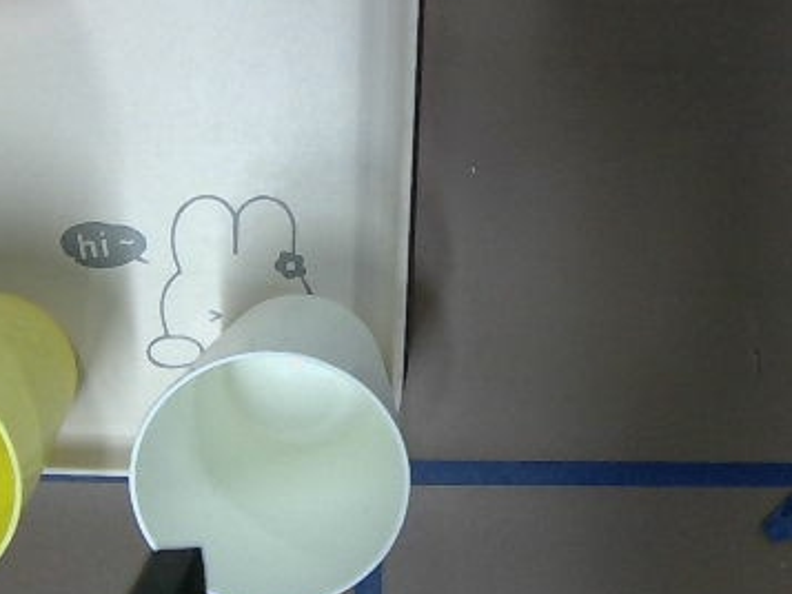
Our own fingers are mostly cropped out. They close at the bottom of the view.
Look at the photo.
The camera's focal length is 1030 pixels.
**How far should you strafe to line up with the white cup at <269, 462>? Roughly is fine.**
Left: 7 cm.

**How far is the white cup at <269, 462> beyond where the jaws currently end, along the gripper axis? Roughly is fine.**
18 cm.

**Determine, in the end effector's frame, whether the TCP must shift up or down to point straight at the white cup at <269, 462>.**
Down.

